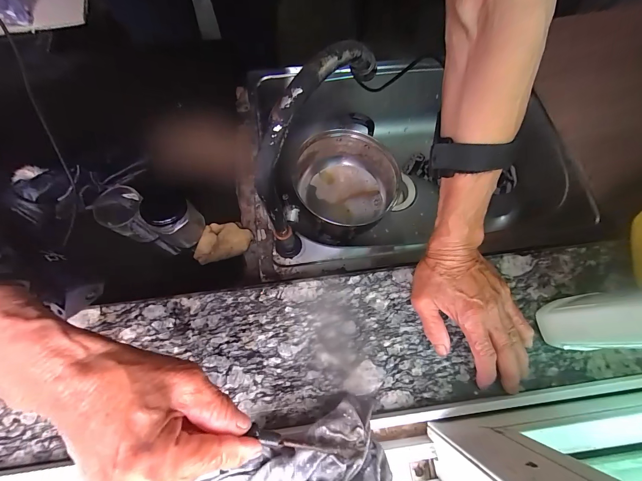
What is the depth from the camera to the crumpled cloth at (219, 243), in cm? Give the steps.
Edge pixels: (194, 250), (253, 237)
Real size across the view ≈ 9.4 cm
Size in the image = √((253 - 194)² + (250 - 237)²) = 60 px
Focal length ≈ 300 px
Depth = focal length · real size / size in the image = 300 · 9.4 / 60 = 47.0 cm
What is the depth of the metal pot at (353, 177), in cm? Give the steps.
Edge pixels: (293, 177), (401, 177)
Real size across the view ≈ 23.3 cm
Size in the image = 401 - 293 = 108 px
Depth = focal length · real size / size in the image = 300 · 23.3 / 108 = 64.7 cm
